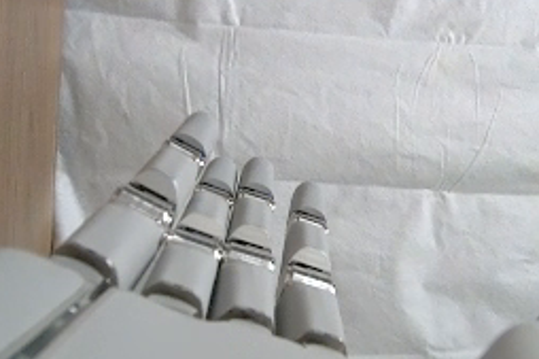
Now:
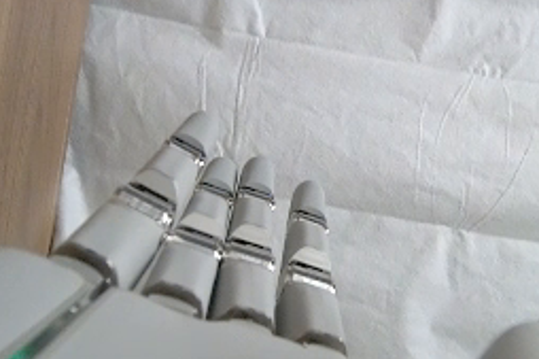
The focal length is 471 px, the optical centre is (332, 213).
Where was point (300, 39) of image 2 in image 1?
[273, 24]
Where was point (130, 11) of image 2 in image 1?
[104, 13]
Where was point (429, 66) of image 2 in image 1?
[398, 39]
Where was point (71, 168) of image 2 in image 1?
[62, 173]
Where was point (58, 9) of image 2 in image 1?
[37, 16]
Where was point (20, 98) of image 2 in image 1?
[13, 107]
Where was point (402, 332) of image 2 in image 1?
[397, 293]
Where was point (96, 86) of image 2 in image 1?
[78, 89]
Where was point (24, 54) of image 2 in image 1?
[13, 62]
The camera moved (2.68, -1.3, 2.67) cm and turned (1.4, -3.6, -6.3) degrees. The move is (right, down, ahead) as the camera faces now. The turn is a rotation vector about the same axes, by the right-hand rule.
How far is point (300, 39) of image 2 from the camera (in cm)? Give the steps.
Same point in image 1: (273, 24)
Lens distortion: small, but non-square pixels can throw off triangulation
Estimated depth ≈ 58.6 cm
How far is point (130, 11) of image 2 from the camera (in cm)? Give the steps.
Same point in image 1: (104, 13)
Lens distortion: small, but non-square pixels can throw off triangulation
Estimated depth ≈ 55.0 cm
